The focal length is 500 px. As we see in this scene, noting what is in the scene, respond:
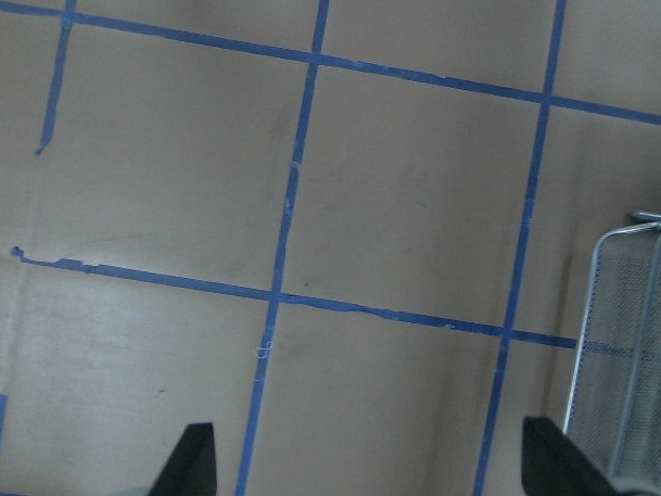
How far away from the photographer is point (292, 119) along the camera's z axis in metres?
0.499

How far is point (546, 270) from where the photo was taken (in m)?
0.514

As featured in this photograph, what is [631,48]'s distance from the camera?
0.514 m

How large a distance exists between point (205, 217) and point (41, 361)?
8.40 inches

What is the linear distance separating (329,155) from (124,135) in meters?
0.201

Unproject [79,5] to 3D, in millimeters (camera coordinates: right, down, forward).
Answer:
(-244, -235, 488)

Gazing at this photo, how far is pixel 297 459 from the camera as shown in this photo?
504 mm

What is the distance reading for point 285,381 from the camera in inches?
19.79

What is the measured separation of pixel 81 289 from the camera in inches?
19.36

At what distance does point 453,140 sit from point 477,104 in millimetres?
43

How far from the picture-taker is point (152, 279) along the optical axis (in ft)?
1.624

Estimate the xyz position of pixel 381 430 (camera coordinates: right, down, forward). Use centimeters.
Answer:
(5.1, 18.4, 50.8)

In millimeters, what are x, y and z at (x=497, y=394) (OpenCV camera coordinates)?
(170, 149, 513)

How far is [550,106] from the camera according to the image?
0.511 m

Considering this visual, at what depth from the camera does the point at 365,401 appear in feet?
1.662

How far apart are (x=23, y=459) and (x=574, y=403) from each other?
21.64 inches

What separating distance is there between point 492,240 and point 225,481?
360 mm

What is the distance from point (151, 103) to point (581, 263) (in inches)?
18.04
